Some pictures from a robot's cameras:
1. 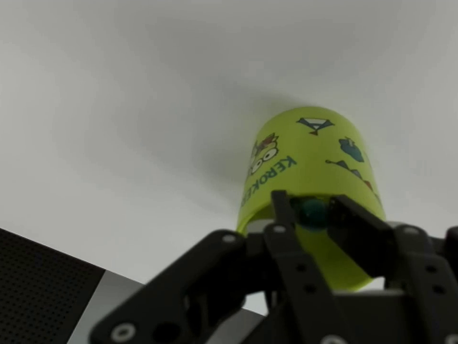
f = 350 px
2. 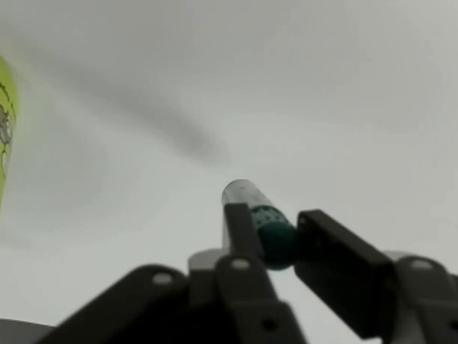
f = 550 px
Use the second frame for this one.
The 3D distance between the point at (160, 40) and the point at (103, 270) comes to 18.7 centimeters.
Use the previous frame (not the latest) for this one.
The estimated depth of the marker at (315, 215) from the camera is 17.6 centimeters.
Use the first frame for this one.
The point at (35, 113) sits 27.8 centimeters from the camera.
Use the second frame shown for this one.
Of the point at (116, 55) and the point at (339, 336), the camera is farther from the point at (116, 55).
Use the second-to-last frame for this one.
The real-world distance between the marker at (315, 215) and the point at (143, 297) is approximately 10.7 centimeters.
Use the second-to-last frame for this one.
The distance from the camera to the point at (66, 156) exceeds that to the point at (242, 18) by 9.0 centimeters.
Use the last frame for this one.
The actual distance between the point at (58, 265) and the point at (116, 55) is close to 17.5 centimeters.
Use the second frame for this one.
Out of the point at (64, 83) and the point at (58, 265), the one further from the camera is the point at (58, 265).
